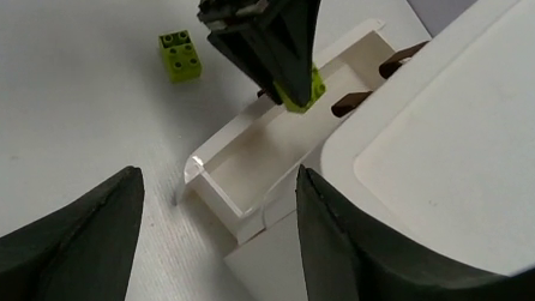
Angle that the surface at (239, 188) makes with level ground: 0 degrees
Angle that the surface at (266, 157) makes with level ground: 0 degrees
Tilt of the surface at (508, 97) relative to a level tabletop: 1 degree
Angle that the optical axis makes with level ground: 65 degrees
